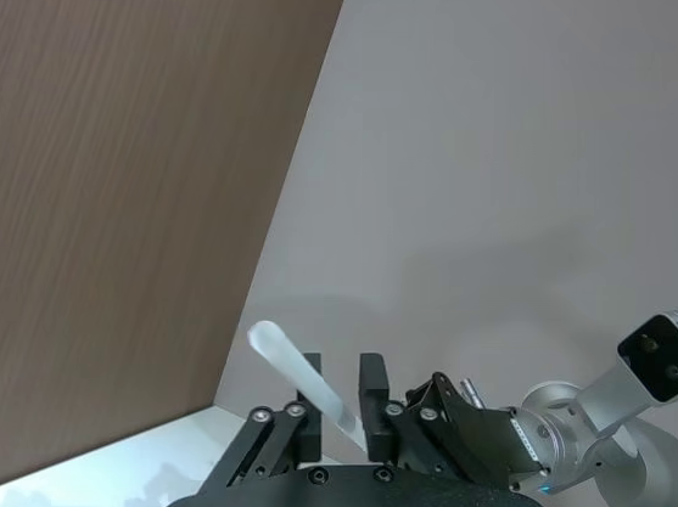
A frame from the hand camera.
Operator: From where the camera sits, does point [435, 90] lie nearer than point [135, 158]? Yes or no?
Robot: no
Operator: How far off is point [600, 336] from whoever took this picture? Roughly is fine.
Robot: 0.69 metres
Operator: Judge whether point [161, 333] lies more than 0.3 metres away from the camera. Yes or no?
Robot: yes
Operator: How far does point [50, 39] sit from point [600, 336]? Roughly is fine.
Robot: 0.74 metres
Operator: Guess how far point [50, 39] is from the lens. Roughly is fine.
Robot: 0.36 metres
